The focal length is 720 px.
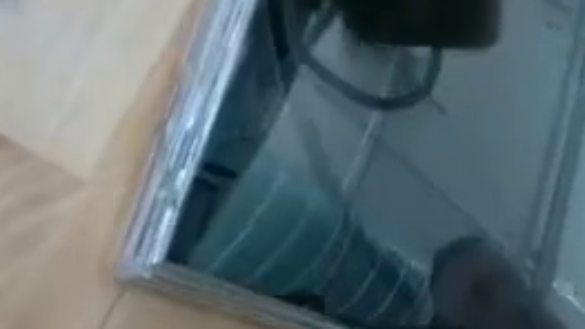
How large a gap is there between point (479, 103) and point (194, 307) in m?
0.063

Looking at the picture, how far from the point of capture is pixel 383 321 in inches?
4.39

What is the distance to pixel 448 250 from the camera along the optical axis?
120mm

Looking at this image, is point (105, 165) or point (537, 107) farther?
point (537, 107)

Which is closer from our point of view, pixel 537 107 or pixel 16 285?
pixel 16 285

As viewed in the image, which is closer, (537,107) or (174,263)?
(174,263)

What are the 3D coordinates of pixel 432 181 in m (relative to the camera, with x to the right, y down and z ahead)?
(0.024, 0.003, 0.120)

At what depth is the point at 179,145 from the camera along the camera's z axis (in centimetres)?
10.0

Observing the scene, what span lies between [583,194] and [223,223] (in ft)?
0.254

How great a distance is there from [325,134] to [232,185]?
0.018 m

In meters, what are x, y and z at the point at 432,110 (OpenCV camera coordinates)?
(0.024, -0.009, 0.122)

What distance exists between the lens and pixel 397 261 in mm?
114

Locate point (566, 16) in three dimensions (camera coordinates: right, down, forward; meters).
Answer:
(0.055, -0.029, 0.142)

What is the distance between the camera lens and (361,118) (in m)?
0.115

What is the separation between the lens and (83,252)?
9.3 cm

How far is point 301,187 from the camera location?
0.353 feet

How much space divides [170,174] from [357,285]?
0.033 meters

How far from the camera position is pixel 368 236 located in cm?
11.2

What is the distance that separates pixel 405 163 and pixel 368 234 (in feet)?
0.047

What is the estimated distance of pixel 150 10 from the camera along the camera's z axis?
101mm

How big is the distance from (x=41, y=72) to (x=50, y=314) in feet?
0.098
